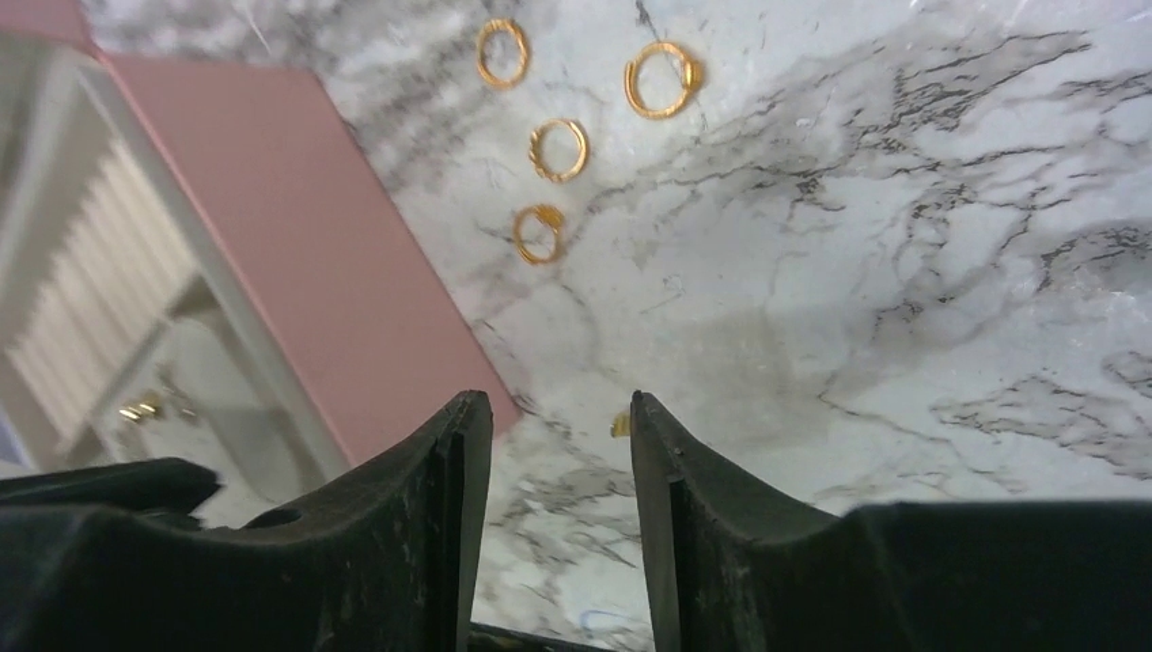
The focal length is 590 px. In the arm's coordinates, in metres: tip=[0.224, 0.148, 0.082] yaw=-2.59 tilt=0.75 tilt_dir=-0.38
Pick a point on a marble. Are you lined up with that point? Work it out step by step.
Marble: pixel (853, 270)
Going straight down, the gripper lands at: (660, 333)
Error right in the image ≈ 0.059 m
Error up in the image ≈ 0.027 m
Image right, in the arm's axes = (cos(yaw), sin(yaw)) = (cos(-2.59), sin(-2.59)) = (-0.852, -0.524)
Image up, in the arm's axes = (-sin(yaw), cos(yaw)) = (0.524, -0.852)
Move = error right × image right + error up × image up = 0.059 × (-0.852, -0.524) + 0.027 × (0.524, -0.852) = (-0.036, -0.054) m
New position = tip + move = (0.224, 0.148) + (-0.036, -0.054) = (0.188, 0.094) m
Length of the move = √((-0.036)² + (-0.054)²) = 0.065 m
Lined up (within 0.02 m)? 0.065 ≥ 0.02, so no
